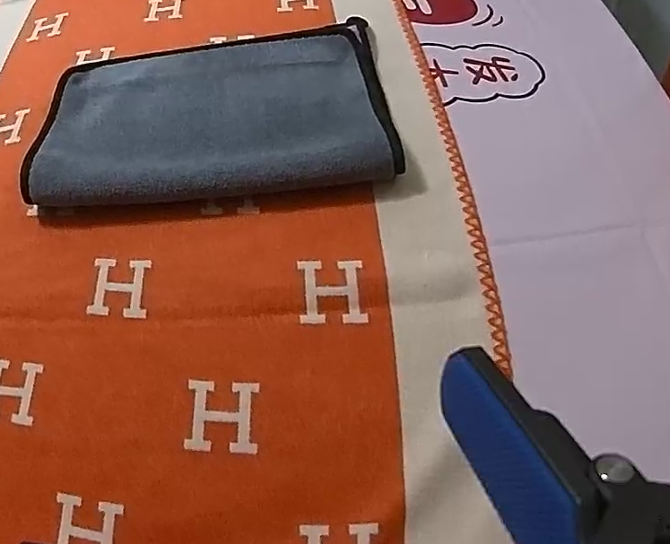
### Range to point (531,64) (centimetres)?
about 48.8 cm

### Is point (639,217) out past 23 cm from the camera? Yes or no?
yes

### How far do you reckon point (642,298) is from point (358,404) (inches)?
about 8.8 in

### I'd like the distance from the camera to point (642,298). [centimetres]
about 36.4 cm

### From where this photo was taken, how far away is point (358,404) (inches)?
about 13.0 in

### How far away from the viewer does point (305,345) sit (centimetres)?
about 35.0 cm

